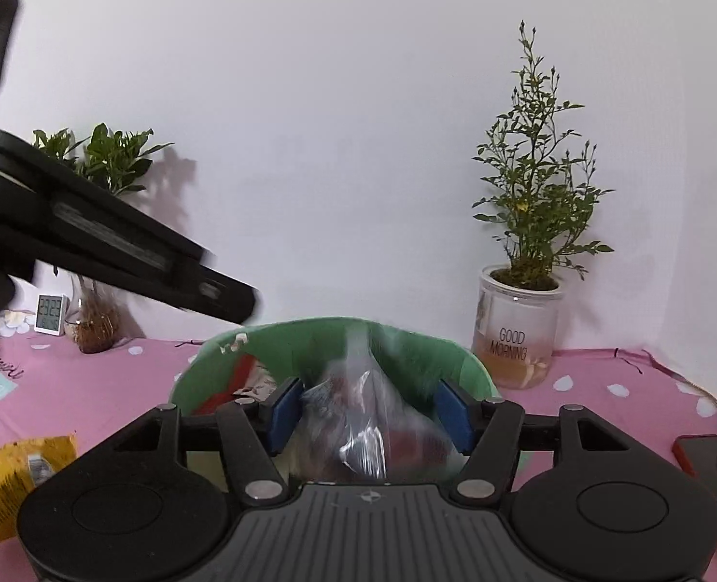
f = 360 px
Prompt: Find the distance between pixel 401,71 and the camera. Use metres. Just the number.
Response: 0.348

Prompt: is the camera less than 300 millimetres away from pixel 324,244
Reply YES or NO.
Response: NO

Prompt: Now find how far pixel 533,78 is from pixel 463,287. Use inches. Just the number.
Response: 9.9

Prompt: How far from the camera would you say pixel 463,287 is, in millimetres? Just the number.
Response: 422

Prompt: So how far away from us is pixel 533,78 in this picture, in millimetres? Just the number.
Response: 253

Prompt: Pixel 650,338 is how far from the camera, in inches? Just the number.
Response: 16.1

